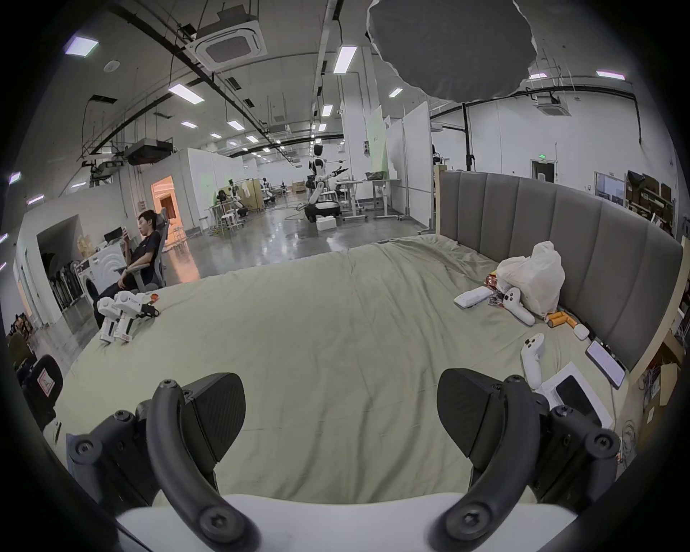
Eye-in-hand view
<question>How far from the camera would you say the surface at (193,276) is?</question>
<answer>94.5 inches.</answer>
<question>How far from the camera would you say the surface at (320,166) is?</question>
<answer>135.3 inches.</answer>
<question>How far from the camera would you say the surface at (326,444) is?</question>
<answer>9.8 inches.</answer>
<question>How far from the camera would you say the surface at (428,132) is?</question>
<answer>76.7 inches.</answer>
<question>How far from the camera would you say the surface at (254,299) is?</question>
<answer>26.0 inches.</answer>
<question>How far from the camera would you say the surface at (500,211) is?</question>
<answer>23.1 inches.</answer>
